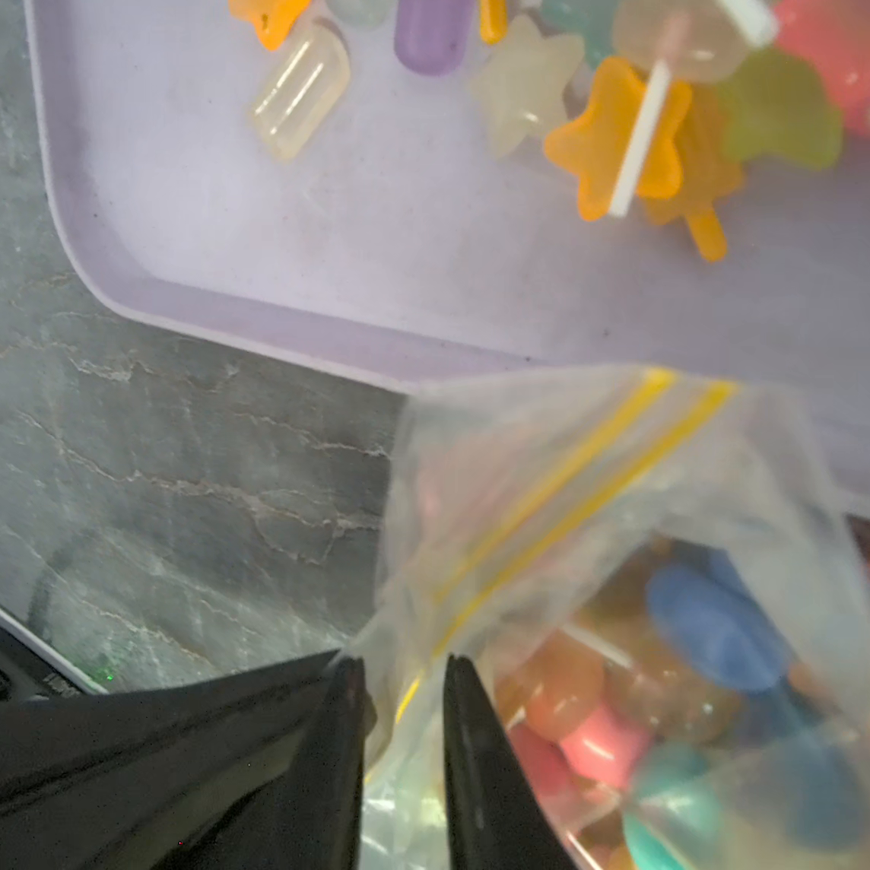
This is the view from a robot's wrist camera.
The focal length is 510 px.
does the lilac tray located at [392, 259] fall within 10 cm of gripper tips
yes

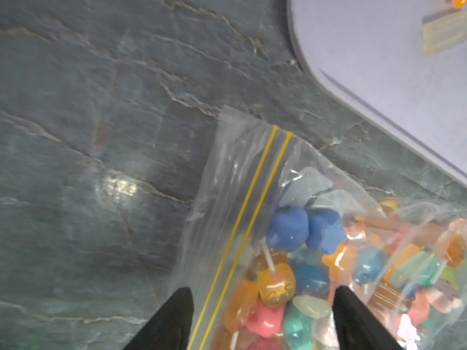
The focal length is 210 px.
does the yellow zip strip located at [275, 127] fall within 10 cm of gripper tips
yes

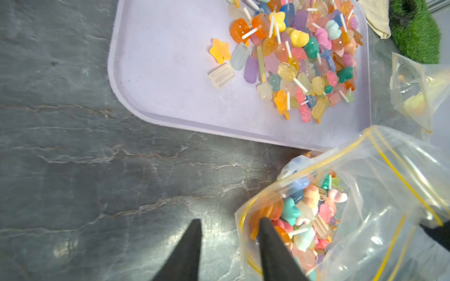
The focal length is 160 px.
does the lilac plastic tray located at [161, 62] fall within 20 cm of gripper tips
yes

